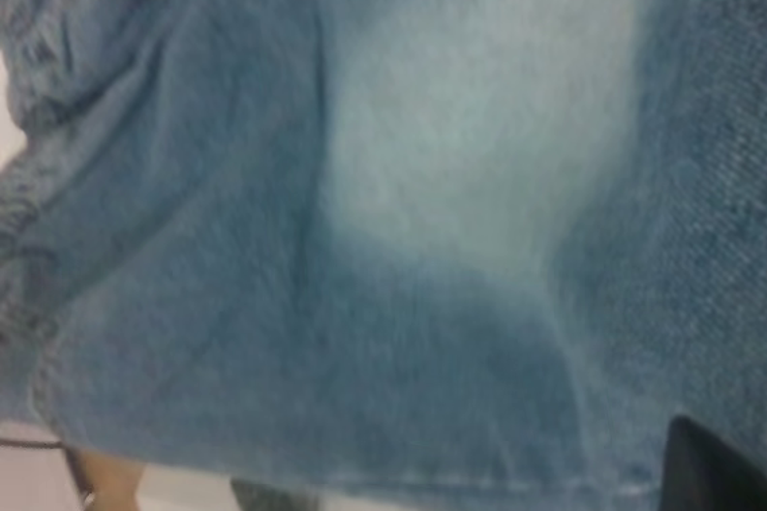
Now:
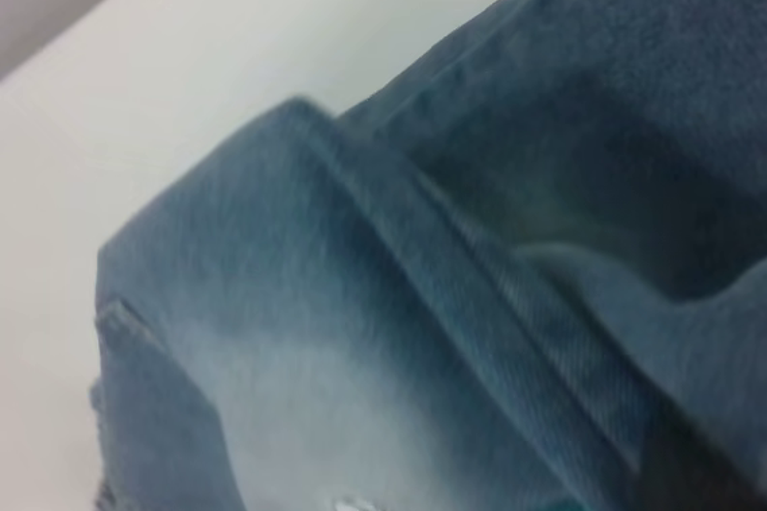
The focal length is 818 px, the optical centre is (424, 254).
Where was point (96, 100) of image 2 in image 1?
out of view
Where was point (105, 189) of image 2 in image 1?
out of view
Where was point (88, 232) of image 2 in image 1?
out of view
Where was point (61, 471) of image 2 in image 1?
out of view
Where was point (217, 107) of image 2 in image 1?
out of view
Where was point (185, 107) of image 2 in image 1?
out of view
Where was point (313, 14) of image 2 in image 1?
out of view
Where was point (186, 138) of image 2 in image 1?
out of view
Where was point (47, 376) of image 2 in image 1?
out of view
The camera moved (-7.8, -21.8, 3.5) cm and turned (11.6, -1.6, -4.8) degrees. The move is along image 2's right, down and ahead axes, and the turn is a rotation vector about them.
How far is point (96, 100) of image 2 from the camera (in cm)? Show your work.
In image 1: out of view, so can't triangulate
Depth by eye ≈ 53.0 cm
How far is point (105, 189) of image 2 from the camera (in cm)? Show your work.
In image 1: out of view, so can't triangulate
Depth by eye ≈ 52.8 cm
